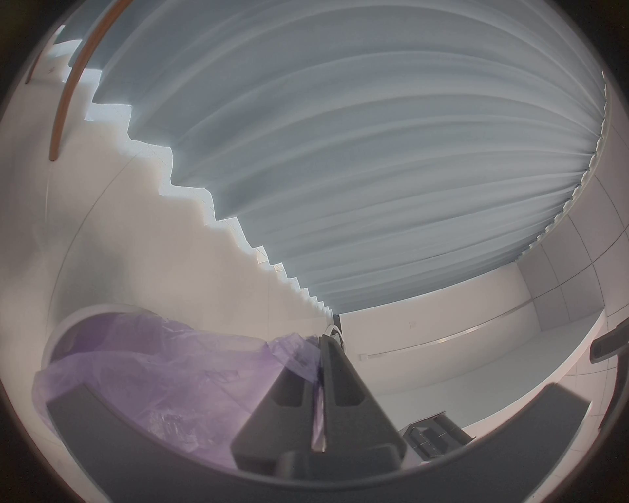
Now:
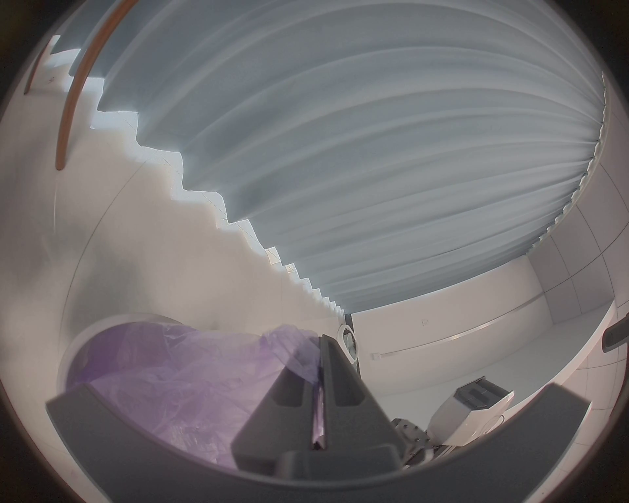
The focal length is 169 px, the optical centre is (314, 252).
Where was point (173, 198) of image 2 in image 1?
[161, 193]
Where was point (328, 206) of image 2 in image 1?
[317, 206]
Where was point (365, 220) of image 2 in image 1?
[353, 222]
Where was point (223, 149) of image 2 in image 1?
[213, 146]
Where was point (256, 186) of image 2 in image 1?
[244, 184]
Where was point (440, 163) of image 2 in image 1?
[430, 168]
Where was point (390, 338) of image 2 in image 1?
[378, 339]
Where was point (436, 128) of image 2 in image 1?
[427, 132]
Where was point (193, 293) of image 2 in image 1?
[178, 289]
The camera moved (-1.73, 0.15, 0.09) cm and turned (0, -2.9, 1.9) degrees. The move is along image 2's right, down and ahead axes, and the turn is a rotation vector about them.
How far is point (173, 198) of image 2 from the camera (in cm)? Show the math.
Match in image 1: (161, 193)
Lens distortion: too large to triangulate
Depth ~ 43.6 cm
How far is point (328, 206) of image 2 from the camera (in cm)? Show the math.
Match in image 1: (317, 206)
Lens distortion: small
Corrected for the turn = (317, 206) rotated by (0, 2.9, -1.9) degrees = (324, 206)
Shift in x = 324 - 328 = -4 px, too small to triangulate
Depth ~ 62.8 cm
